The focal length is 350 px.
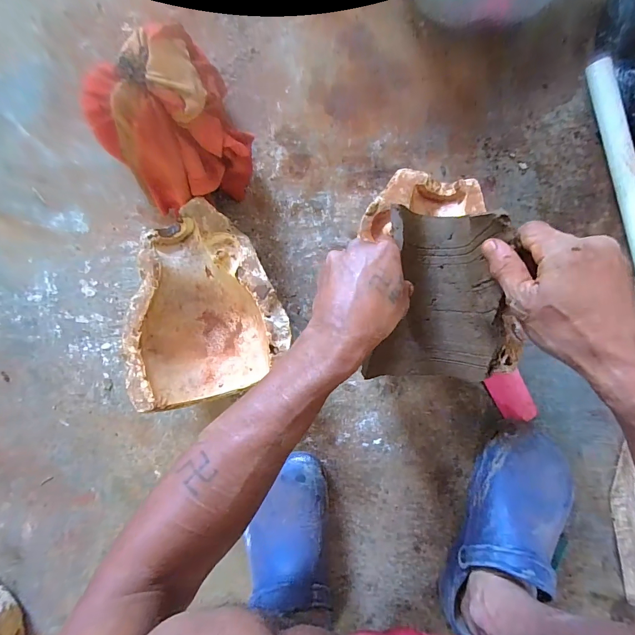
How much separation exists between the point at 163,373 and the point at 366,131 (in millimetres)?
407

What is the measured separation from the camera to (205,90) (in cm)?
37.6

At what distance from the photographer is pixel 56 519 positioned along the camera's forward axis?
52.3 centimetres

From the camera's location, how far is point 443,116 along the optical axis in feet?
1.52

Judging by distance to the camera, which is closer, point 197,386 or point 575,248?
point 575,248

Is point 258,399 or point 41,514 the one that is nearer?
point 258,399

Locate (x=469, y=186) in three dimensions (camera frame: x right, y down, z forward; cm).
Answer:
(17.6, -15.1, 40.7)

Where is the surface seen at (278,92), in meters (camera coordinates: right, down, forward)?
(-0.053, -0.303, 0.474)

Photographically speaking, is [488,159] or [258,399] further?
[488,159]

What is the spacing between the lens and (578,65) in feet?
1.45

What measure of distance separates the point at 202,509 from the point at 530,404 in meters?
0.42

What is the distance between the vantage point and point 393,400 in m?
0.48

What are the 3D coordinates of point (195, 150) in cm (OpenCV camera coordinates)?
(-13.9, -19.1, 40.3)

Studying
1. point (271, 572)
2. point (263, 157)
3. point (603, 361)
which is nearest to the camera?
point (603, 361)

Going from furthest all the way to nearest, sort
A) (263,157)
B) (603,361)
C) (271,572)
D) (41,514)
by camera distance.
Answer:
1. (41,514)
2. (263,157)
3. (271,572)
4. (603,361)

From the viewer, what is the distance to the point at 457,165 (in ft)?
1.52

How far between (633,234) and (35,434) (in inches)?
33.94

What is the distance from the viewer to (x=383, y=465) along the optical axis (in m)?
0.48

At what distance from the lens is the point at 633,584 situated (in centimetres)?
45.8

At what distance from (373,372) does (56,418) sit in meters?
0.47

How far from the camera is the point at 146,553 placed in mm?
248

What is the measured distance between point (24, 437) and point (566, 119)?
877 mm

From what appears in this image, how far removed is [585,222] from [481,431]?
302mm
